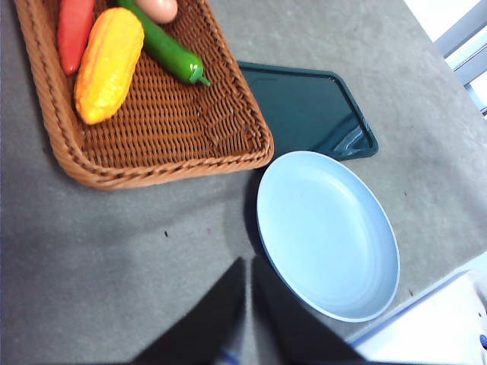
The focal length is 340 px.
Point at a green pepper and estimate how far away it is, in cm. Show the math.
Position in the image: (163, 49)
Edge pixels: (151, 56), (169, 35)
Apparent span = sqrt((169 - 151)**2 + (56 - 35)**2) = 28 px
True span ~ 3.1 cm
Distance = focal length * true span / apparent span = 340 * 3.1 / 28 = 37.6 cm
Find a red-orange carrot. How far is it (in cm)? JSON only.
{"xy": [75, 30], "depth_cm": 32.5}
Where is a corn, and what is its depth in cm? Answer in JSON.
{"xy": [109, 64], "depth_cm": 30.3}
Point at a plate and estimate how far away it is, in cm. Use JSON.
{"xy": [328, 232], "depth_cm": 41.9}
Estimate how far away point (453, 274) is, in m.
0.508
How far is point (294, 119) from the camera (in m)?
0.493
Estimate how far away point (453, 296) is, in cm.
48.1
